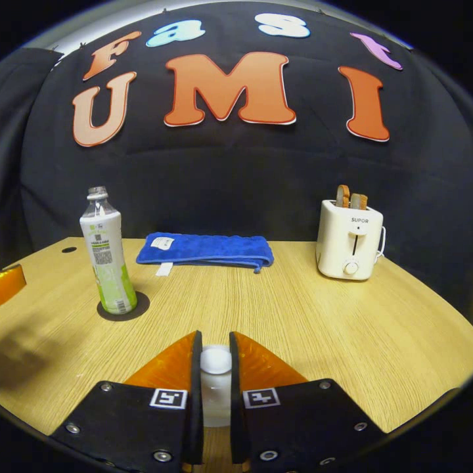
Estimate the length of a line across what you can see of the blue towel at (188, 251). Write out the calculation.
Physical span ≈ 32.4 cm
Edge pixels: (141, 250), (272, 255)
Span in pixels = √((272 - 141)² + (255 - 250)²) = 131 px
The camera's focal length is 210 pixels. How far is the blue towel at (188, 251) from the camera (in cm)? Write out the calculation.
Distance from the camera = focal length × physical span / span in pixels = 210 × 32.4 / 131 = 51.9 cm
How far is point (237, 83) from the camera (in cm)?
42.0
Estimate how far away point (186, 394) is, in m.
0.064
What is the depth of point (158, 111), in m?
0.485
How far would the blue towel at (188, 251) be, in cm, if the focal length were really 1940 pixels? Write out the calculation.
Distance from the camera = focal length × physical span / span in pixels = 1940 × 32.4 / 131 = 479.8 cm
